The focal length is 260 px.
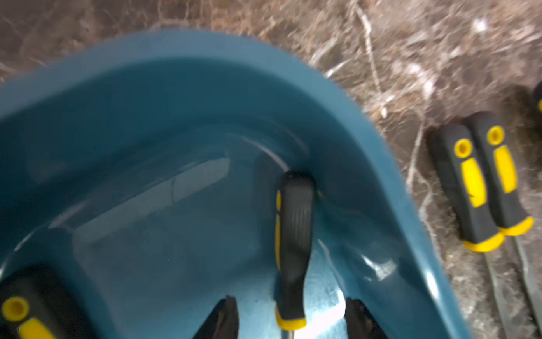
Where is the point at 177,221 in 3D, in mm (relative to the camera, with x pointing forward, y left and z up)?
(118, 40, -21)

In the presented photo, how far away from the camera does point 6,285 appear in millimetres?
105

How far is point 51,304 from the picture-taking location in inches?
4.28

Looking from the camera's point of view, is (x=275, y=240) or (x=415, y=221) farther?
(x=275, y=240)

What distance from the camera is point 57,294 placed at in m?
0.112

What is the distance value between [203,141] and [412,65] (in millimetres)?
108

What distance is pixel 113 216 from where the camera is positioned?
0.116 meters

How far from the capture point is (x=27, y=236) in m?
0.113

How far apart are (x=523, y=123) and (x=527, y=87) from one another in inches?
0.74

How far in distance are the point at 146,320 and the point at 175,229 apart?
0.040 m

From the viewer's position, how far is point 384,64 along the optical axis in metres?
0.126

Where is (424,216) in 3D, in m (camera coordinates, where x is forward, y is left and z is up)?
(0.131, -0.081, -0.023)

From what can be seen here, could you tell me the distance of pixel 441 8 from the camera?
0.127 m

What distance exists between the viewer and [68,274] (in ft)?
0.381

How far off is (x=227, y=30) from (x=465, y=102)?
0.412 feet

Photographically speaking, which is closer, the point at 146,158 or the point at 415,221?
the point at 415,221
